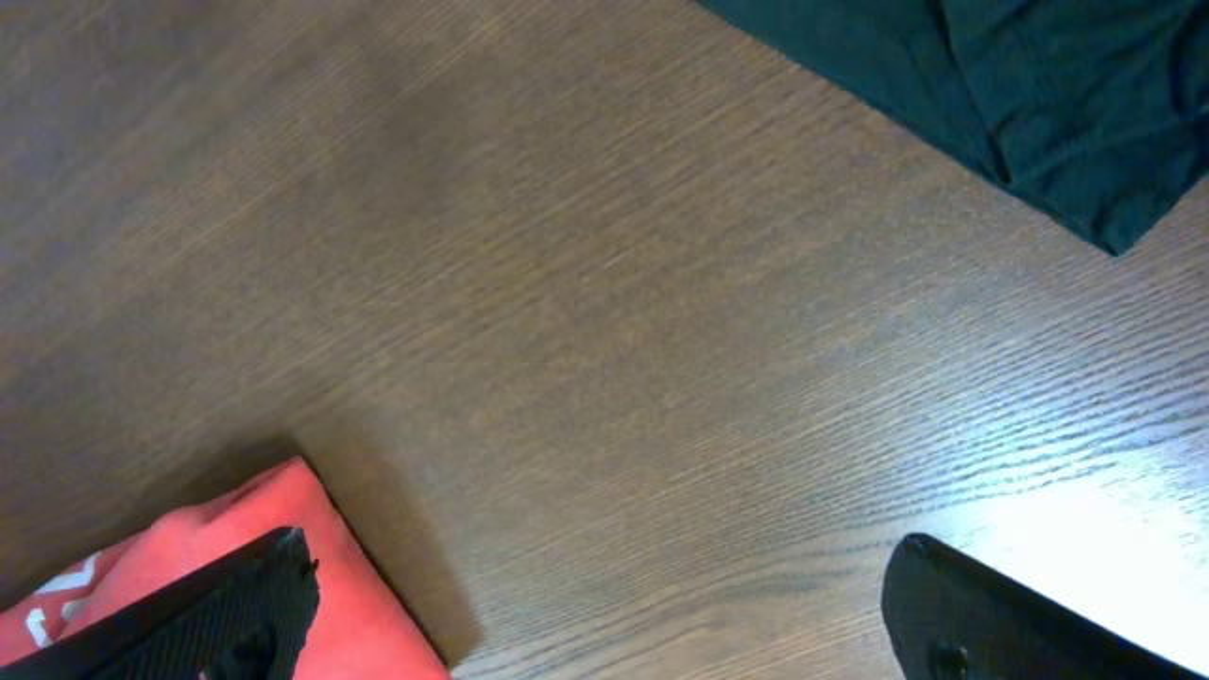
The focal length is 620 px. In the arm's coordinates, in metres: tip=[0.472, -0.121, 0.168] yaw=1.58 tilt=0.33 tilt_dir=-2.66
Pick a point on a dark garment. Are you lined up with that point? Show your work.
Dark garment: pixel (1051, 87)
Where the gripper would land: (664, 364)
Offset right in the image ≈ 0.141 m
Offset up in the image ≈ 0.109 m
Image right, in the arm's axes = (cos(yaw), sin(yaw)) = (cos(1.58), sin(1.58)) = (-0.009, 1.000)
Image up, in the arm's axes = (-sin(yaw), cos(yaw)) = (-1.000, -0.009)
Move = offset right × image right + offset up × image up = 0.141 × (-0.009, 1.000) + 0.109 × (-1.000, -0.009) = (-0.110, 0.140) m
New position = tip + move = (0.472, -0.121) + (-0.110, 0.140) = (0.362, 0.019) m
Length of the move = √((-0.110)² + 0.140²) = 0.178 m
Lined up (within 0.02 m)? 0.178 ≥ 0.02, so no
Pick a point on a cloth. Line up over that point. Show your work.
Cloth: pixel (367, 643)
Where the gripper would land: (664, 364)
Offset right in the image ≈ -0.143 m
Offset up in the image ≈ -0.144 m
Image right, in the arm's axes = (cos(yaw), sin(yaw)) = (cos(1.58), sin(1.58)) = (-0.009, 1.000)
Image up, in the arm's axes = (-sin(yaw), cos(yaw)) = (-1.000, -0.009)
Move = offset right × image right + offset up × image up = -0.143 × (-0.009, 1.000) + (-0.144) × (-1.000, -0.009) = (0.145, -0.142) m
New position = tip + move = (0.472, -0.121) + (0.145, -0.142) = (0.617, -0.263) m
Length of the move = √(0.145² + (-0.142)²) = 0.203 m
Already lined up (within 0.02 m)? 0.203 ≥ 0.02, so no
